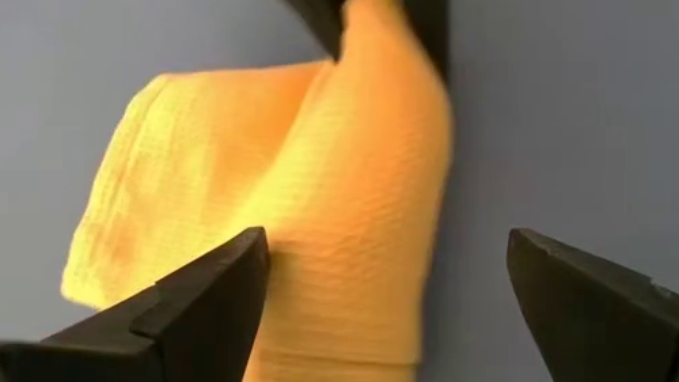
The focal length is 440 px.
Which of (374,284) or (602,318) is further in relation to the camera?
(374,284)

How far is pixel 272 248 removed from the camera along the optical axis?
0.395 ft

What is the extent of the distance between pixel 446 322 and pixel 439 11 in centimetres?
10.7

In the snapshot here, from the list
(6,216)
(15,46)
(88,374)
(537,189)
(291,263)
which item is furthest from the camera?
(15,46)

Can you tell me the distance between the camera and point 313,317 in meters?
0.119

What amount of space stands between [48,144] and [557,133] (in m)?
0.311

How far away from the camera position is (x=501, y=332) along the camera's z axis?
14.2 centimetres

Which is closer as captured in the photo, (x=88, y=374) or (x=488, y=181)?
(x=88, y=374)

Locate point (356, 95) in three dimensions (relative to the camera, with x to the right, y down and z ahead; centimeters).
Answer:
(0.5, -2.9, 13.4)

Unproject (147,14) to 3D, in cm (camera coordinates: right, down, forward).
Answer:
(-13.3, -12.2, 30.2)

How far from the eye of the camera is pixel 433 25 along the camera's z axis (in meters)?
0.150

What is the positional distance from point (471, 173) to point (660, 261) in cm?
6.6

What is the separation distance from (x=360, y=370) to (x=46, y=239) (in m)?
0.231

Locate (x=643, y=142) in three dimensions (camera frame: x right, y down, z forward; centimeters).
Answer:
(10.3, -1.7, 14.5)

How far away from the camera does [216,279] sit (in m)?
0.079

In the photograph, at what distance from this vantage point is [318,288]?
0.119 meters

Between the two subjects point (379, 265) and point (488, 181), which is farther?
point (488, 181)

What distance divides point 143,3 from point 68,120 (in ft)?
0.317

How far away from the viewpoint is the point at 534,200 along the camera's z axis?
15.4 cm

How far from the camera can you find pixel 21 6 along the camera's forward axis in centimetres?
40.7

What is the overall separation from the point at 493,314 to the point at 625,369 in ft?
0.255

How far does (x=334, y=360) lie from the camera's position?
0.395 feet

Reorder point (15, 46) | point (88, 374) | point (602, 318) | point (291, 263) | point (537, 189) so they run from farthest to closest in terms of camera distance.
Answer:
point (15, 46)
point (537, 189)
point (291, 263)
point (602, 318)
point (88, 374)
